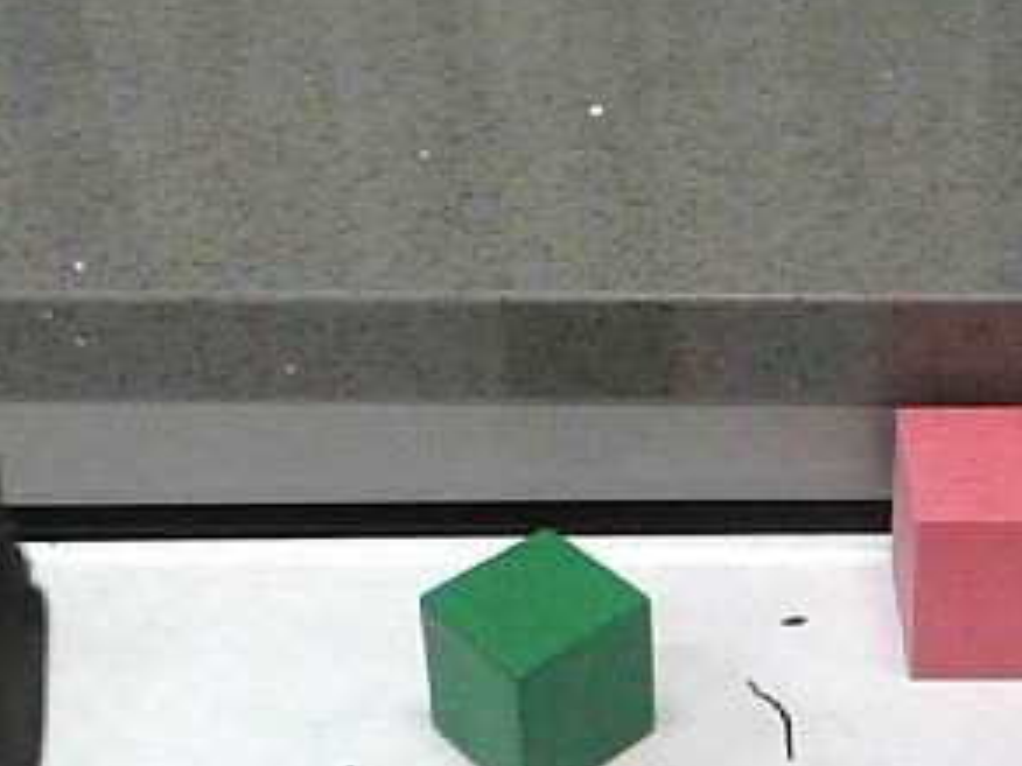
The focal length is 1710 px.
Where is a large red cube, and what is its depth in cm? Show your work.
Position in the image: (1002, 501)
Edges: (1006, 407), (1006, 676)
Size in the image = 676 - 407 = 269 px
Actual size ≈ 8.2 cm
Depth = focal length × actual size / size in the image = 1710 × 8.2 / 269 = 52.1 cm
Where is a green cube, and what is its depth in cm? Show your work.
Position in the image: (537, 638)
Edges: (440, 726), (643, 596)
Size in the image = √((643 - 440)² + (726 - 596)²) = 241 px
Actual size ≈ 7.3 cm
Depth = focal length × actual size / size in the image = 1710 × 7.3 / 241 = 51.8 cm
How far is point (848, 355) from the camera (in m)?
0.558
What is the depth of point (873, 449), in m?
0.577
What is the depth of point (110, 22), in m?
0.775
